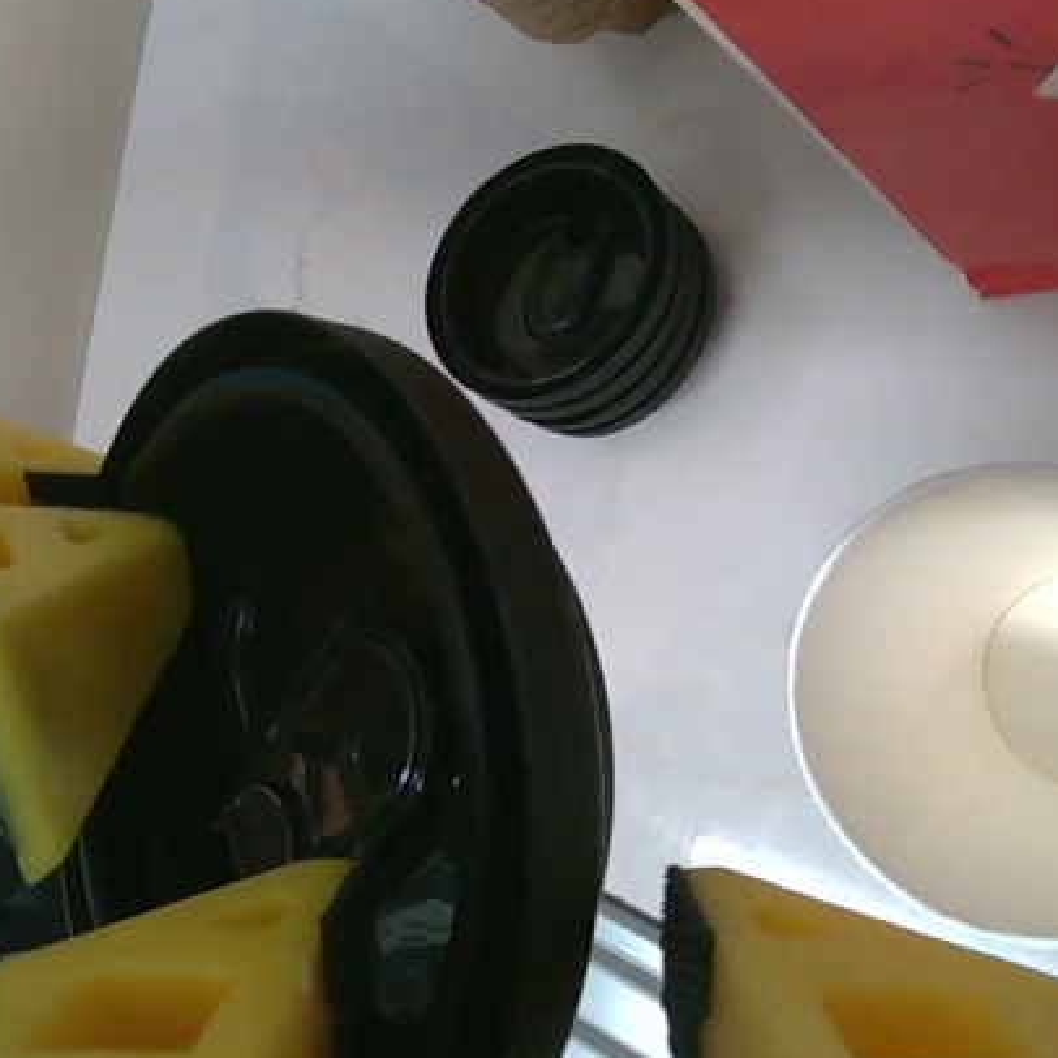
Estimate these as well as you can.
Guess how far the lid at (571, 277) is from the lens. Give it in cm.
Its depth is about 34.7 centimetres.

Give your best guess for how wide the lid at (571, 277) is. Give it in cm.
It measures about 9.7 centimetres.

